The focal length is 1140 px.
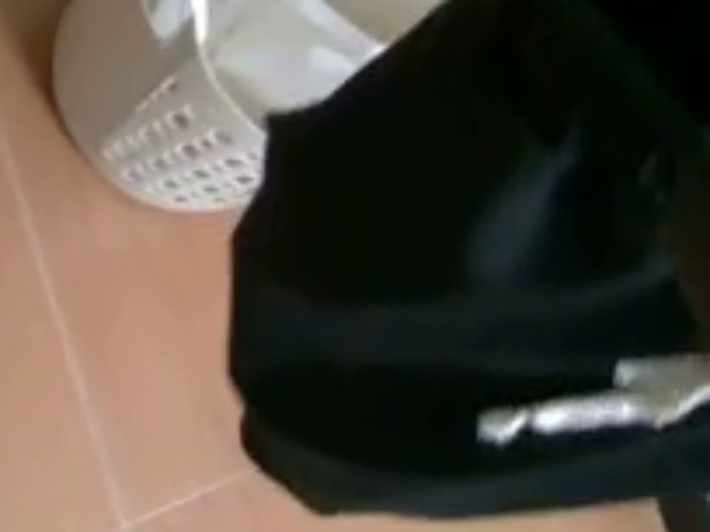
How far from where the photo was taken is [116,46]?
1.095 meters

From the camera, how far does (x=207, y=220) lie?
1.358m

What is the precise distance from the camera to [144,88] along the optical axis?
1086 mm

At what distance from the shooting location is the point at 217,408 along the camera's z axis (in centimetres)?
130.5

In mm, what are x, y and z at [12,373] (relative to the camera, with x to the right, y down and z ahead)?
(-364, 115, 1161)

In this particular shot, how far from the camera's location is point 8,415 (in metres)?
1.148

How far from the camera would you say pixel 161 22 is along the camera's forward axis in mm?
1088

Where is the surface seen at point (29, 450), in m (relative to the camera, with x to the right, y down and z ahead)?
(-0.343, 0.195, 1.154)

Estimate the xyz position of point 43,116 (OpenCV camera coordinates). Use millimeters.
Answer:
(-357, -172, 1253)

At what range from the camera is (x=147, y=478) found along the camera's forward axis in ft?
4.042

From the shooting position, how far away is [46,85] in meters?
1.266

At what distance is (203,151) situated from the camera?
1.111 metres
